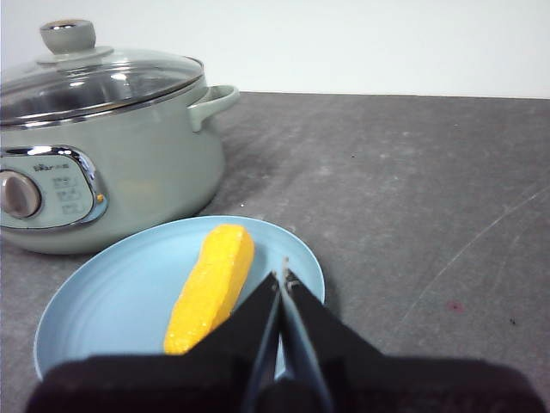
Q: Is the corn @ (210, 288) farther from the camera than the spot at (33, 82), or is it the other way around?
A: It's the spot at (33, 82).
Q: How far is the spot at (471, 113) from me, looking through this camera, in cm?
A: Looks like 62 centimeters.
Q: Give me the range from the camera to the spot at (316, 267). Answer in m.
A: It's about 0.30 meters away.
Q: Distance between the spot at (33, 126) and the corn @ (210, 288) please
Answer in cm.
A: About 18 centimeters, straight-line.
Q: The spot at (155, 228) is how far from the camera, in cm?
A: 36 centimeters, roughly.
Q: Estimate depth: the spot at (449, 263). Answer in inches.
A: It's 13 inches away.
